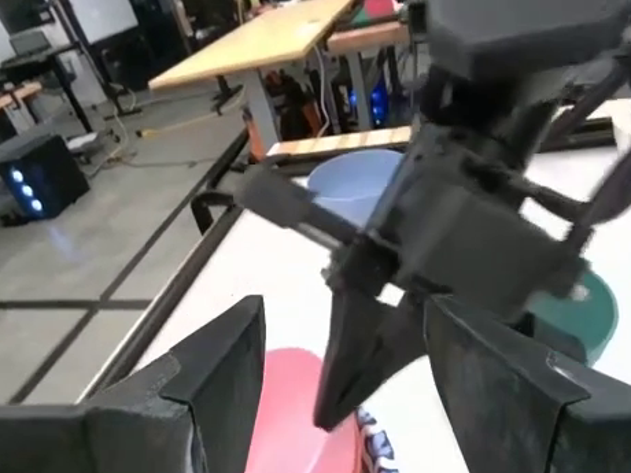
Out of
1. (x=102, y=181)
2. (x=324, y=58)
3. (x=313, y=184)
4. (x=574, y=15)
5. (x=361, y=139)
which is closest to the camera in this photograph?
(x=574, y=15)

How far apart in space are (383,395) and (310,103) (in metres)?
2.498

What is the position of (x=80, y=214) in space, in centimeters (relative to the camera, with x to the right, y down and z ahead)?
(-170.7, -15.9, 316.3)

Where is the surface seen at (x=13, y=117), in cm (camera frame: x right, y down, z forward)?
(-240.9, -95.0, 344.7)

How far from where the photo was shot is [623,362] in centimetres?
39.3

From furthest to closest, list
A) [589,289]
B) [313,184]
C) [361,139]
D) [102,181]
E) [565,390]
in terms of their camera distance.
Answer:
[102,181], [361,139], [313,184], [589,289], [565,390]

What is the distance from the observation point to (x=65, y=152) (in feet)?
10.716

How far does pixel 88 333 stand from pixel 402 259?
213.4 centimetres

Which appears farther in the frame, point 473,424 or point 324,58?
point 324,58

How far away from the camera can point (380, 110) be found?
2622mm

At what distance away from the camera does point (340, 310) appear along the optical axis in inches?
8.12

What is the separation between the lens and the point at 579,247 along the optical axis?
163 millimetres

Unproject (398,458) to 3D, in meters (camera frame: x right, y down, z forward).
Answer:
(0.069, 0.186, 0.370)

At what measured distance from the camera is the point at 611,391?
0.202 feet

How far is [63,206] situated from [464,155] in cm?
362.1

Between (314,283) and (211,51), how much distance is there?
216.0 cm

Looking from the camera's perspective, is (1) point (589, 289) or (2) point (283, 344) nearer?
(1) point (589, 289)

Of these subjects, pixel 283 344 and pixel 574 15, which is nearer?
pixel 574 15

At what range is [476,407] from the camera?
0.080 meters

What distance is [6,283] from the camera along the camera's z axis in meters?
2.550

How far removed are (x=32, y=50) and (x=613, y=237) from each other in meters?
4.262

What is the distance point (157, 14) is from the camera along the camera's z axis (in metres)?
4.528

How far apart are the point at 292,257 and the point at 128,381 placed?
1.937ft
